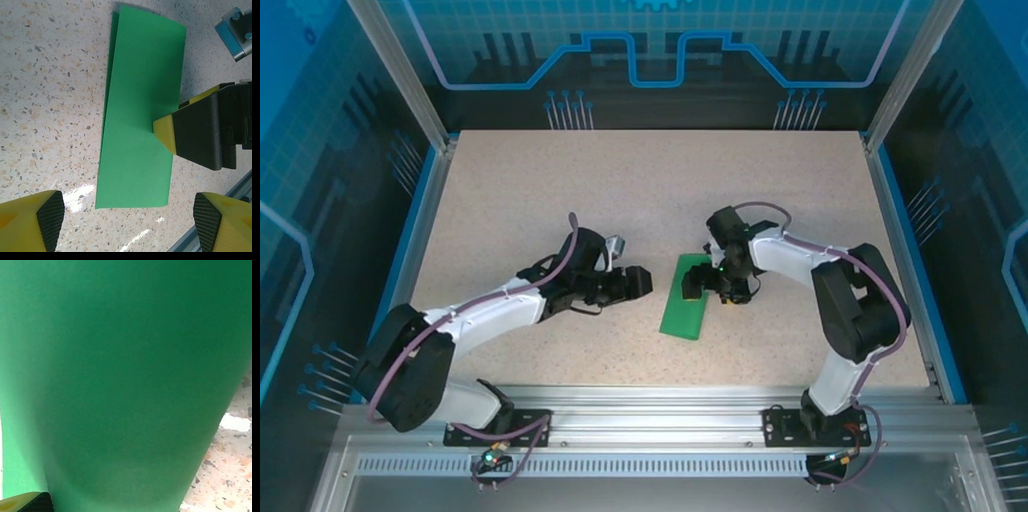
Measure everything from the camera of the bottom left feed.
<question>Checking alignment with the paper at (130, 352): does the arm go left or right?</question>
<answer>left</answer>
